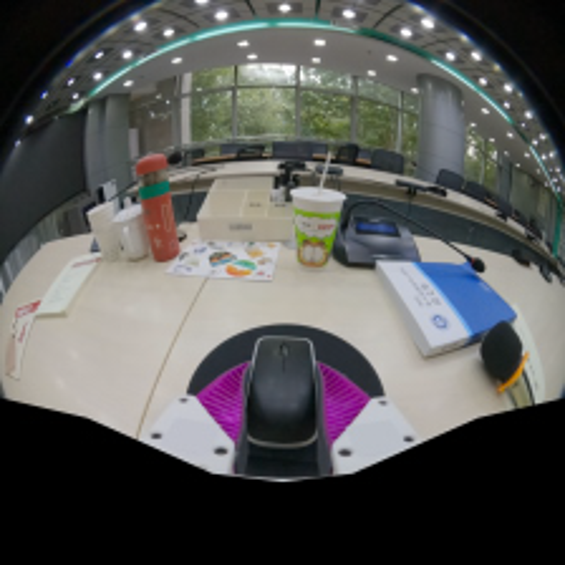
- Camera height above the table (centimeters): 22.0
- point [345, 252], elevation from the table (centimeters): 2.2
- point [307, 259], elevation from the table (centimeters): 2.5
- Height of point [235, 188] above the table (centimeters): 9.9
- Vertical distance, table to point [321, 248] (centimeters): 4.9
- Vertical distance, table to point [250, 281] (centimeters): 0.0
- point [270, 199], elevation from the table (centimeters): 8.0
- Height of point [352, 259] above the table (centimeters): 1.8
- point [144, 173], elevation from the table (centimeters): 19.2
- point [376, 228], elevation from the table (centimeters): 5.3
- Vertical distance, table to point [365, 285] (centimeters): 0.0
